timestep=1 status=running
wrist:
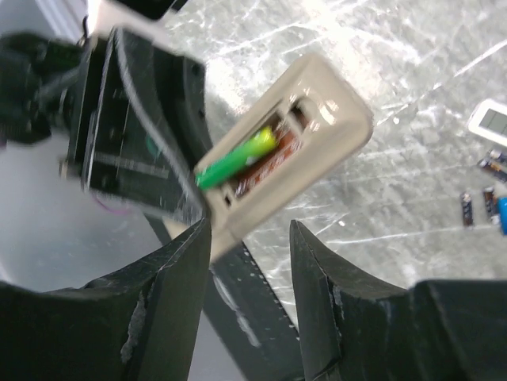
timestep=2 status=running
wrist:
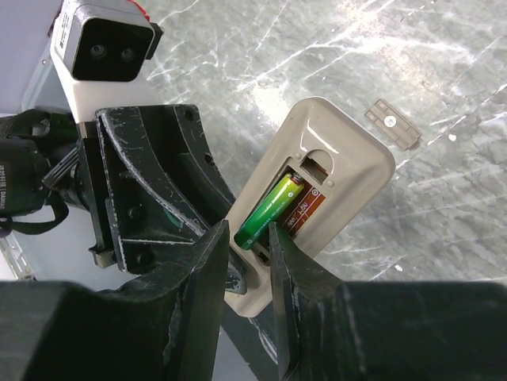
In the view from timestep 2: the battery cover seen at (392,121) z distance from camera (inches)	12
